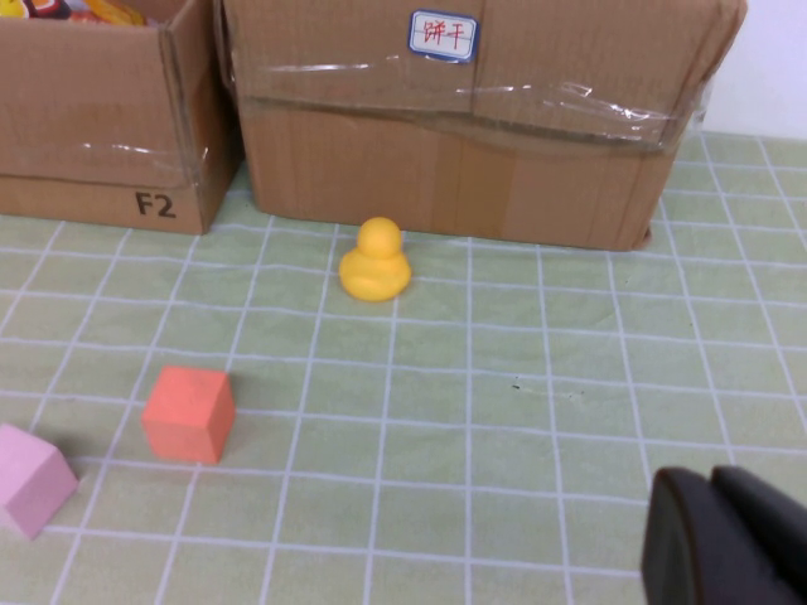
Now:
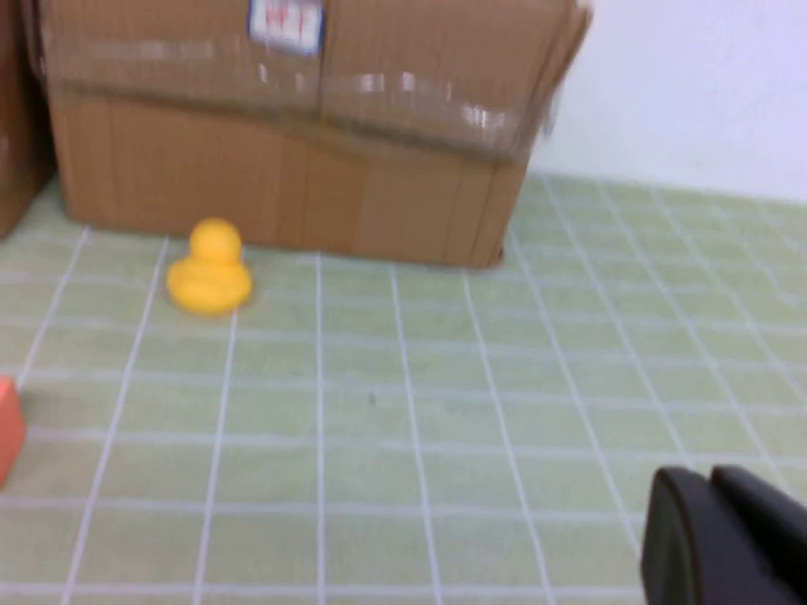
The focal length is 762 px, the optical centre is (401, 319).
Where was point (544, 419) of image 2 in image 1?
[677, 410]
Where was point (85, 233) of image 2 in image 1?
[270, 222]
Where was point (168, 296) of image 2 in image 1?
[340, 284]
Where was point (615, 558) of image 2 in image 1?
hidden
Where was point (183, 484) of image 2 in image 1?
[356, 461]
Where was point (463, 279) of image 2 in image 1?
[607, 261]
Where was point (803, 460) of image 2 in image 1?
out of view
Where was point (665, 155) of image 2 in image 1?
out of view
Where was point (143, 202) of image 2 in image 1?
[317, 195]
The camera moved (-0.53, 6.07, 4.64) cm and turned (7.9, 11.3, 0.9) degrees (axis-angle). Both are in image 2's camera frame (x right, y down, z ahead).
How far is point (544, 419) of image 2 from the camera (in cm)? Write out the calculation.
Match in image 1: (677, 410)
Lens distortion: small
Without the rotation = (677, 410) rotated by (-7.9, -11.3, -0.9) degrees = (523, 509)
Parallax in y = 509 - 419 = 90 px
Pixels from centre = 509 - 319 = 190 px
Depth = (focal length * move down - pixels from centre * move ahead) / parallax = (762 * 6.07 - 190 * 4.64) / 90 = (4625.34 - 881.6) / 90 = 3743.74 / 90 = 41.6 cm
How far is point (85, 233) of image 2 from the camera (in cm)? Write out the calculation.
Match in image 1: (270, 222)
Lens distortion: small
Without the rotation = (270, 222) rotated by (-7.9, -11.3, -0.9) degrees = (108, 329)
Parallax in y = 329 - 233 = 96 px
Pixels from centre = 329 - 319 = 10 px
Depth = (focal length * move down - pixels from centre * move ahead) / parallax = (762 * 6.07 - 10 * 4.64) / 96 = (4625.34 - 46.4) / 96 = 4578.94 / 96 = 47.7 cm
